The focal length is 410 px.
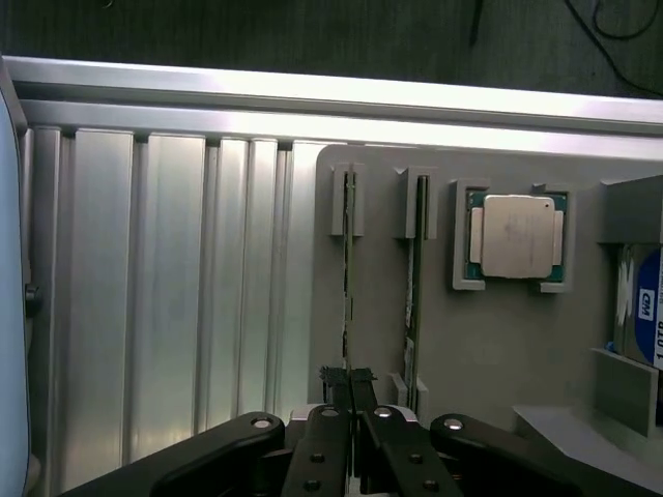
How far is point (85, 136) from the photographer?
221mm

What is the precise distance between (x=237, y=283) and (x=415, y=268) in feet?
0.320

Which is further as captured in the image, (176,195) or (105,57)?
(105,57)

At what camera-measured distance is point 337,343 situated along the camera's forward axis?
0.223 m

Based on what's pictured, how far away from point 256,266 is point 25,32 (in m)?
1.236

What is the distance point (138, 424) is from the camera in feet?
0.744

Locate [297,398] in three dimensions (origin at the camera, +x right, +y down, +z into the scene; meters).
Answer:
(-0.018, 0.081, 0.228)

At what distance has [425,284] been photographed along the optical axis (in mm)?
223

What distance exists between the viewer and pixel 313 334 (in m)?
0.225

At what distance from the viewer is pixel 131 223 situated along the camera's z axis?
0.734 feet

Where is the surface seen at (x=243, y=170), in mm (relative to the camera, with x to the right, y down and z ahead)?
(-48, -46, 226)

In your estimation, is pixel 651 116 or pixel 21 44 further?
pixel 21 44

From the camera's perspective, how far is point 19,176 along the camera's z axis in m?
0.189

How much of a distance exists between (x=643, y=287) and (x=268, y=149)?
20.8 centimetres

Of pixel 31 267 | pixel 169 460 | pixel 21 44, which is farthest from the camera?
pixel 21 44

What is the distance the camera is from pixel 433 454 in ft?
0.280

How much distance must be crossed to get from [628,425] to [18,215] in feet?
1.032

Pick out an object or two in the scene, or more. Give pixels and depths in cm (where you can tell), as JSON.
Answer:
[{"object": "holder", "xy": [466, 284], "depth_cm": 21.4}, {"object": "hard drive", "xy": [644, 312], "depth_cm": 20.4}, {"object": "square silver processor chip", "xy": [515, 236], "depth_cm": 21.2}, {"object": "ram", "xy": [349, 269]}]
